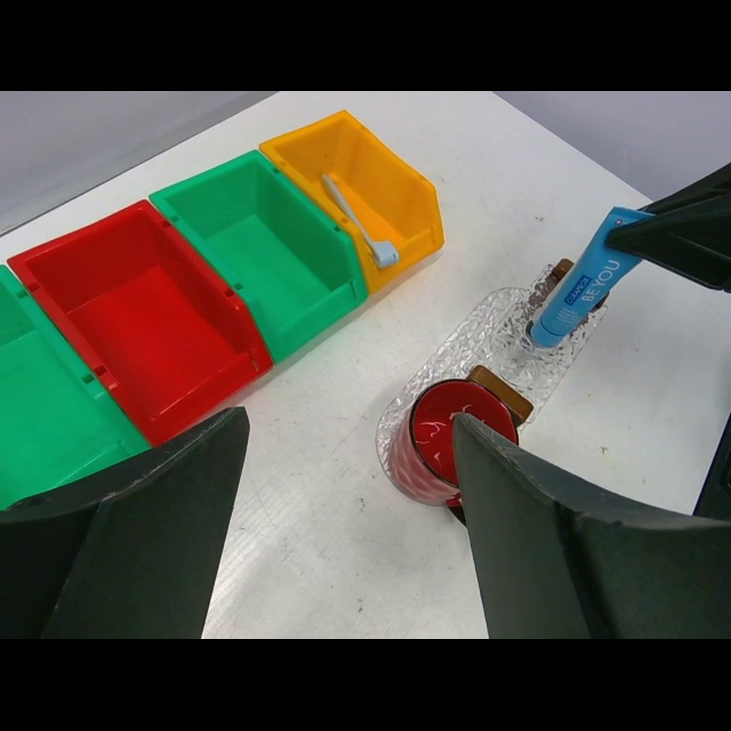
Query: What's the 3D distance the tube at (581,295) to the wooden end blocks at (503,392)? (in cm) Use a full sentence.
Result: distance from the tube at (581,295) to the wooden end blocks at (503,392) is roughly 9.8 centimeters
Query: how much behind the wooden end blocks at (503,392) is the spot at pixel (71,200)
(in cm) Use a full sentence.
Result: Measured from the camera, the spot at pixel (71,200) sits behind the wooden end blocks at (503,392) by 11.5 centimeters.
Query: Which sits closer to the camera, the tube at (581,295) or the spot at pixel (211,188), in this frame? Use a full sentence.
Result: The nearer to the camera, of the tube at (581,295) and the spot at pixel (211,188), is the tube at (581,295).
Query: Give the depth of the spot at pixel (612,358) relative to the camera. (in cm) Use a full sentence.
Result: Relative to the camera, the spot at pixel (612,358) sits at a depth of 51.5 centimeters.
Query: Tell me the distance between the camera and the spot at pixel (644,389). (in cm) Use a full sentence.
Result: From the viewpoint of this photo, the spot at pixel (644,389) is 50.5 centimeters away.
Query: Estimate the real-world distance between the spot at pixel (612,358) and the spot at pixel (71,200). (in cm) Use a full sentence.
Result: Going straight from the spot at pixel (612,358) to the spot at pixel (71,200) covers 63.3 centimeters.
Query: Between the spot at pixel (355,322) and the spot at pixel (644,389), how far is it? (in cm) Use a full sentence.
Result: From the spot at pixel (644,389) to the spot at pixel (355,322) it is 33.7 centimeters.
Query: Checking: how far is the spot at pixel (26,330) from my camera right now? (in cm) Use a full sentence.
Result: Measured from the camera, the spot at pixel (26,330) is 39.1 centimeters away.
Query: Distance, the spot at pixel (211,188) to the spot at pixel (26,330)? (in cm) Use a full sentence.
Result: The segment joining the spot at pixel (211,188) and the spot at pixel (26,330) has a length of 20.8 centimeters.
